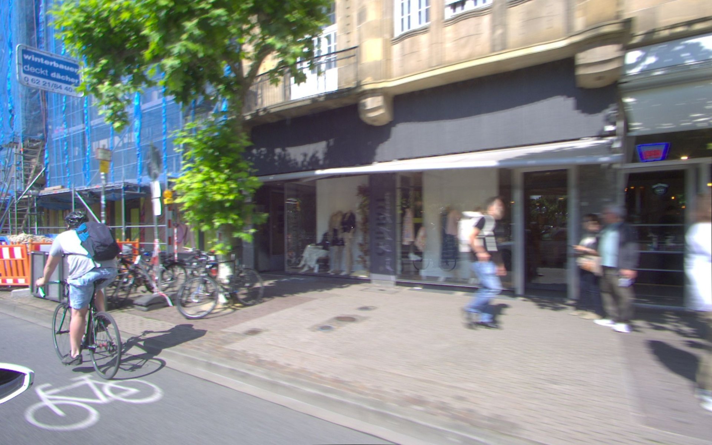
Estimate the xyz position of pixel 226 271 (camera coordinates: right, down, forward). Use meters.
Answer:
(-2.42, 0.75, 6.78)

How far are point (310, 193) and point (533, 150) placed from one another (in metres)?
6.41

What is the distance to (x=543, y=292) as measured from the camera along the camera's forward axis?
7357mm

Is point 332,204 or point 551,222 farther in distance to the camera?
point 551,222

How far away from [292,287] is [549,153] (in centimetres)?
597

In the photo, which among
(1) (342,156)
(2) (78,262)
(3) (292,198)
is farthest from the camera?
(3) (292,198)

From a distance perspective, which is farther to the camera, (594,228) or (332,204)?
(332,204)

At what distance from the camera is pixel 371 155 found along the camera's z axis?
27.9 feet

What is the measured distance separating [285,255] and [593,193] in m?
8.62

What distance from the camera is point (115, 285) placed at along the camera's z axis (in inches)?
152

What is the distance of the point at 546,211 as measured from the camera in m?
14.4

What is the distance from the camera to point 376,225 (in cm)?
854

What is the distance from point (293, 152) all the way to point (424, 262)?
14.6ft

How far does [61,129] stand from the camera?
515 inches

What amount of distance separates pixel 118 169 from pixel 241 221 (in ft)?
22.8

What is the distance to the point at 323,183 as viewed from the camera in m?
10.4

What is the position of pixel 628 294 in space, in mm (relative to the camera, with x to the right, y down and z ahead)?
(3566, 825, 4769)

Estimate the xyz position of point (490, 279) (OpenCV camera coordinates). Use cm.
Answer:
(179, 65, 486)

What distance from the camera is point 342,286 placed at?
8515 millimetres

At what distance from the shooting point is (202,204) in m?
6.23

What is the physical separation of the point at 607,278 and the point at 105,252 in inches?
241

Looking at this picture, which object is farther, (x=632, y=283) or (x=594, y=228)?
(x=594, y=228)

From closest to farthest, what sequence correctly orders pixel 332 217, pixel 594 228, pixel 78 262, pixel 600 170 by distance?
pixel 78 262
pixel 594 228
pixel 600 170
pixel 332 217
